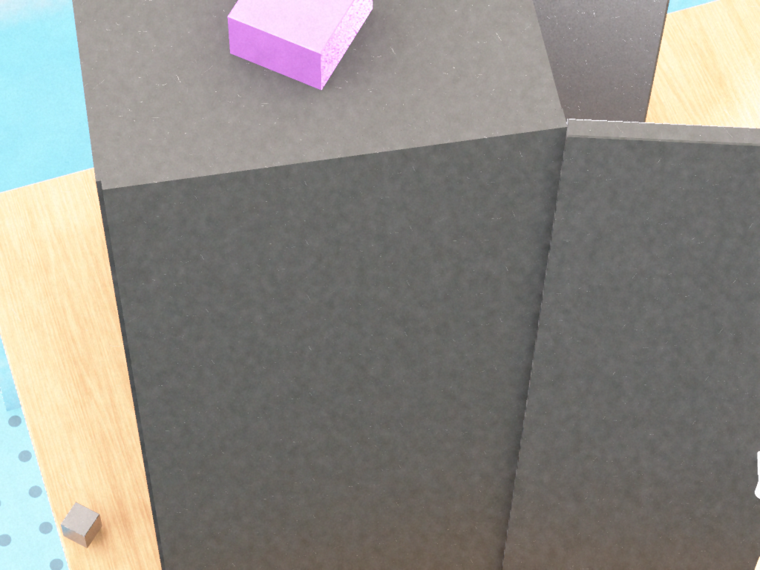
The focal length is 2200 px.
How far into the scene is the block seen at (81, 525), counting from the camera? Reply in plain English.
The distance between the lens and the block seen at (81, 525) is 199 centimetres.
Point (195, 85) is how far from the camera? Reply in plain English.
The camera depth at point (195, 85) is 141 centimetres.
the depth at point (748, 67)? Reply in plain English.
Point (748, 67) is at a depth of 231 centimetres.
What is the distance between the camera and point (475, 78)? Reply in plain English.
The photo places point (475, 78) at a depth of 141 centimetres.
